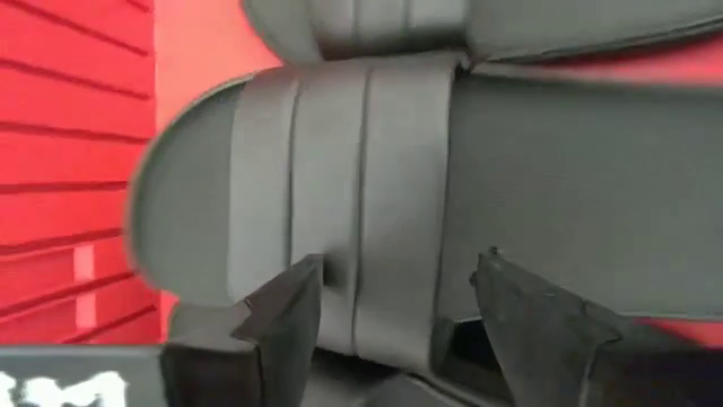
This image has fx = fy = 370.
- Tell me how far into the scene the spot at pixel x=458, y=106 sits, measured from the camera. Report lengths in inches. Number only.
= 6.9
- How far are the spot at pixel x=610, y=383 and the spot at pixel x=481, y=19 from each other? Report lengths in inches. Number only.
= 6.8
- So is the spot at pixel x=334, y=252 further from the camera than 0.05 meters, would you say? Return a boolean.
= true
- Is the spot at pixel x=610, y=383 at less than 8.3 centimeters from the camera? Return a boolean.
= true
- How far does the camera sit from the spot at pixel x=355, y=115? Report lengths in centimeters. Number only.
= 11.8
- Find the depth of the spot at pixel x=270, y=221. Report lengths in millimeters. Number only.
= 128
